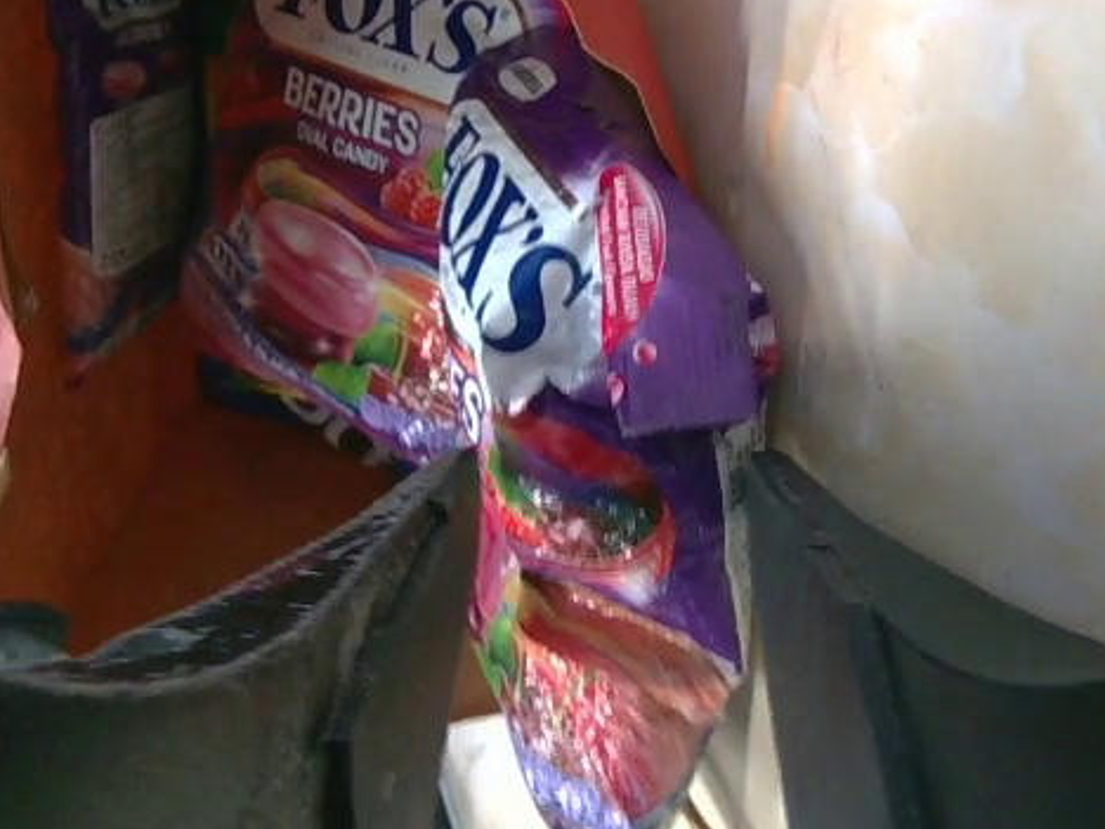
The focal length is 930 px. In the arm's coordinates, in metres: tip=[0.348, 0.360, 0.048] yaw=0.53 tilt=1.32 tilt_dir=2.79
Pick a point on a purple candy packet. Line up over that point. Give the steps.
Purple candy packet: pixel (607, 315)
Spot straight below the gripper: (614, 471)
Error right in the image ≈ 0.007 m
Error up in the image ≈ 0.025 m
Image right, in the arm's axes = (cos(yaw), sin(yaw)) = (cos(0.53), sin(0.53)) = (0.863, 0.506)
Image up, in the arm's axes = (-sin(yaw), cos(yaw)) = (-0.506, 0.863)
Move = error right * image right + error up * image up = 0.007 * (0.863, 0.506) + 0.025 * (-0.506, 0.863) = (-0.007, 0.025) m
Goal = tip + move = (0.348, 0.360) + (-0.007, 0.025) = (0.341, 0.385) m
Length of the move = sqrt((-0.007)^2 + 0.025^2) = 0.026 m
Lined up before the move (within 0.02 m)? 0.026 >= 0.02, so no
